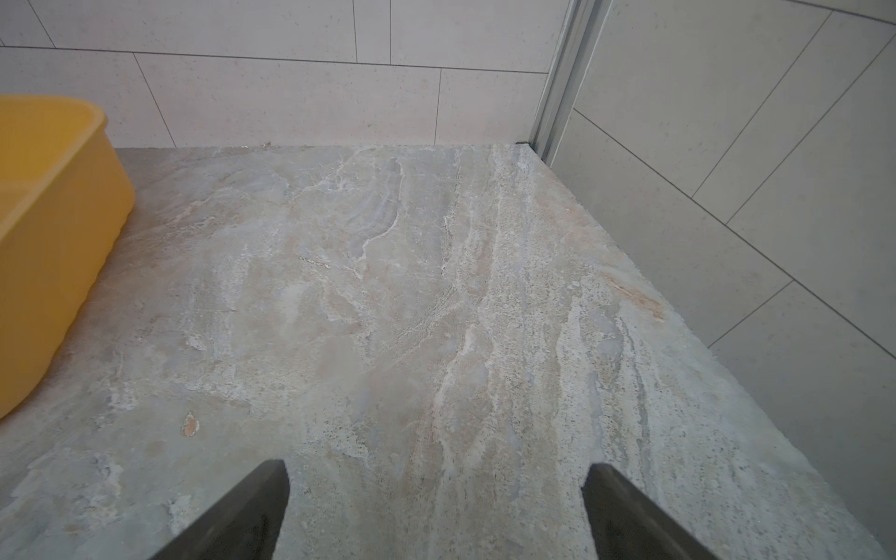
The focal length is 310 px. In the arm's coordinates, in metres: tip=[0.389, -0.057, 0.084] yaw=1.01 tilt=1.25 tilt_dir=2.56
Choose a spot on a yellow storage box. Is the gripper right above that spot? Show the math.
Yellow storage box: at (66, 191)
Spot straight below the gripper: (426, 527)
Offset right in the image ≈ -0.226 m
Offset up in the image ≈ 0.142 m
Image right, in the arm's axes = (cos(yaw), sin(yaw)) = (cos(1.01), sin(1.01)) = (0.532, 0.847)
Image up, in the arm's axes = (-sin(yaw), cos(yaw)) = (-0.847, 0.532)
Move = offset right × image right + offset up × image up = -0.226 × (0.532, 0.847) + 0.142 × (-0.847, 0.532) = (-0.241, -0.116) m
Target = tip + move = (0.389, -0.057) + (-0.241, -0.116) = (0.148, -0.173) m
Length of the move = √((-0.241)² + (-0.116)²) = 0.267 m
Lined up (within 0.02 m)? 0.267 ≥ 0.02, so no
